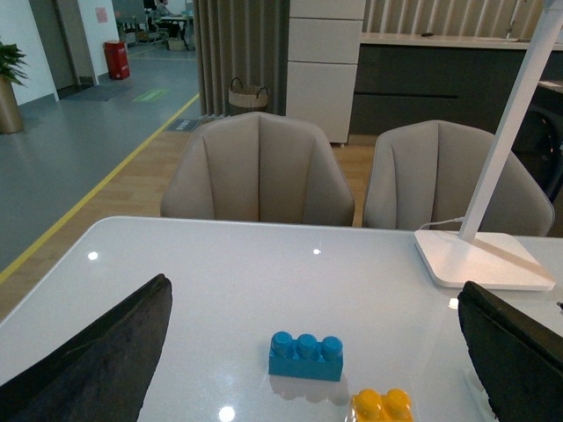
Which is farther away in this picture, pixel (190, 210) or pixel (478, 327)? pixel (190, 210)
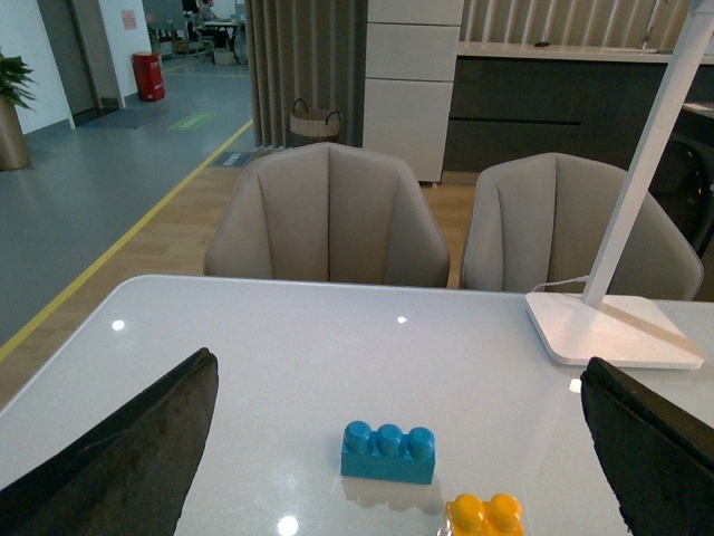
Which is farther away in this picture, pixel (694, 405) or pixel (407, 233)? pixel (407, 233)
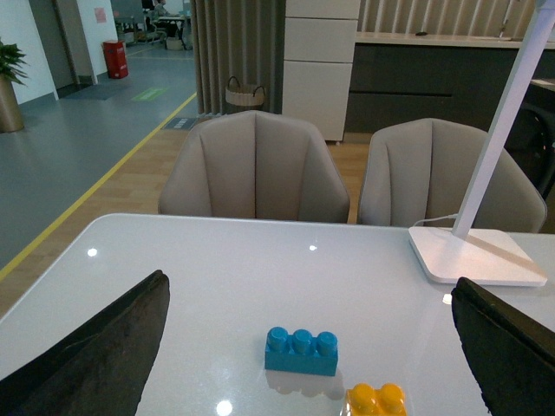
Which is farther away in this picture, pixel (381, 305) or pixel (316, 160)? pixel (316, 160)
